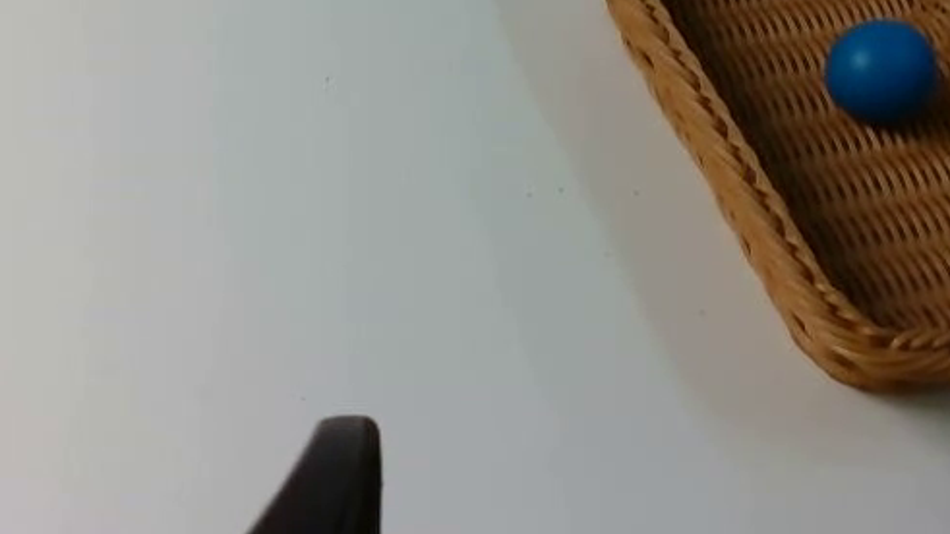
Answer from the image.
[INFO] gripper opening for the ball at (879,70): 4.4 cm
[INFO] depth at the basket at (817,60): 55.0 cm
